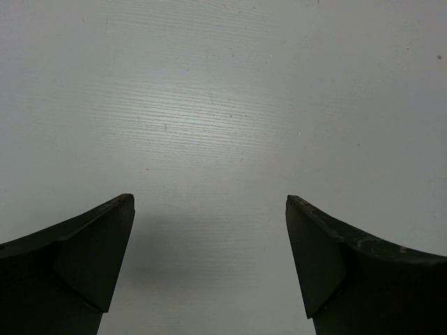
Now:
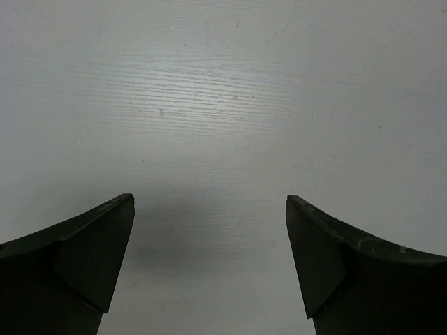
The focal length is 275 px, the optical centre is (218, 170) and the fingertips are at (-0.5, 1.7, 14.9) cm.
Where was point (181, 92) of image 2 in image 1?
[183, 110]
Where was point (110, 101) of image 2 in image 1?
[120, 116]
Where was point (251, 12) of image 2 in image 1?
[244, 44]
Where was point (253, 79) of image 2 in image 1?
[246, 100]
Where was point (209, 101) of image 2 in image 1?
[208, 118]
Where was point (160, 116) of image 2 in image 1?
[165, 130]
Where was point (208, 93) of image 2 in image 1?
[207, 111]
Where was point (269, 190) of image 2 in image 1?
[261, 199]
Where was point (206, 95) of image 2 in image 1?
[205, 113]
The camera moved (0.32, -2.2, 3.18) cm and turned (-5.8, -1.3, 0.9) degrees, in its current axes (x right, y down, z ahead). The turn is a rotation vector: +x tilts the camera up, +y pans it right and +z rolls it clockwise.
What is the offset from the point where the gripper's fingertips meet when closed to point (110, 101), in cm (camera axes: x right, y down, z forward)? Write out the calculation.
Same point in image 1: (120, 116)
Lens distortion: small
With the camera's turn undone = (120, 116) rotated by (5.8, 1.3, -0.9) degrees = (124, 88)
Shift in x = 124 - 110 = 14 px
Pixels from centre = 124 - 218 = -94 px
Depth = (focal length * move right - pixels from centre * move ahead) / shift = (275 * 0.32 - (-94) * 3.18) / 14 = (88 - (-298.92)) / 14 = 386.92 / 14 = 27.6 cm
Right of the camera = (x - centre x) * depth / focal length = (110 - 218) * 27.6 / 275 = -10.8 cm
Down from the camera = (y - centre y) * depth / focal length = (101 - 170) * 27.6 / 275 = -6.9 cm
Offset = (right, down, depth) - fingertips = (-10.8, -6.9, 27.6) - (-0.5, 1.7, 14.9) = (-10.3, -8.6, 12.7) cm
Between the fingers? no
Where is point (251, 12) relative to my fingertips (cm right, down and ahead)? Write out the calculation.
Same point in image 1: (244, 44)
Lens distortion: small
With the camera's turn undone = (244, 44) rotated by (5.8, 1.3, -0.9) degrees = (250, 8)
Shift in y = 8 - 12 = -4 px, too small to triangulate
Estimated depth: about 28.2 cm
Right of the camera: about 3.4 cm
Down from the camera: about -16.4 cm
Offset = (right, down, depth) - fingertips = (3.4, -16.4, 28.2) - (-0.5, 1.7, 14.9) = (3.9, -18.1, 13.3) cm
Between the fingers? no
